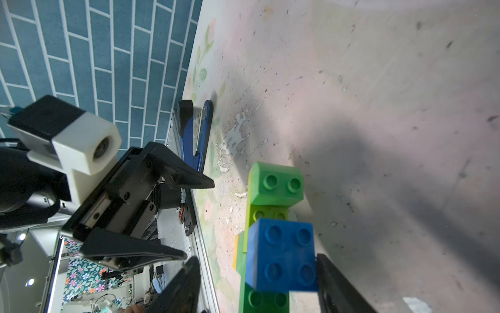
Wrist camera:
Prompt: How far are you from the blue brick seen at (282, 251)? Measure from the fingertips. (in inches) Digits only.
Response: 0.8

